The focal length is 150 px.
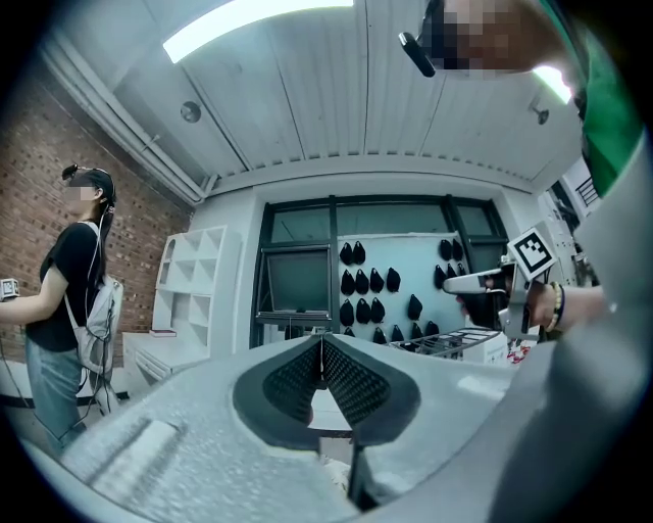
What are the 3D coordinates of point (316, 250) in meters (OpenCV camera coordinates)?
(-0.063, -0.089, 1.822)

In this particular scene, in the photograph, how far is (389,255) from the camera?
173.0 cm

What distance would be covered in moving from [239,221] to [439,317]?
2578 millimetres

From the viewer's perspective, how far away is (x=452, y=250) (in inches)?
62.57

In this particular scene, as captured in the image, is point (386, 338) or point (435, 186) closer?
point (386, 338)

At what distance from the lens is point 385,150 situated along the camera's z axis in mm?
1592

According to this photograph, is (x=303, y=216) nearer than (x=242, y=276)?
No

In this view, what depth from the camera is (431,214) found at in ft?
6.206

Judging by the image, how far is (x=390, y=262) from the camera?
5.592 feet

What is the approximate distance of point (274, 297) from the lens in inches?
73.90

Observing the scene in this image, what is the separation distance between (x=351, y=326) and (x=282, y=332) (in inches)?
33.76

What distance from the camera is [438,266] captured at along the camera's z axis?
1.578 meters

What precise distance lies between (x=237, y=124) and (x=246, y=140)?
225mm

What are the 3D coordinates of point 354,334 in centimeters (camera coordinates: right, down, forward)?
(34.2, 80.5, 151.1)

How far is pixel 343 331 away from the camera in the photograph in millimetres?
1521

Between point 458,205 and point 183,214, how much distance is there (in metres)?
4.071

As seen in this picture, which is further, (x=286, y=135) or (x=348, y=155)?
(x=348, y=155)
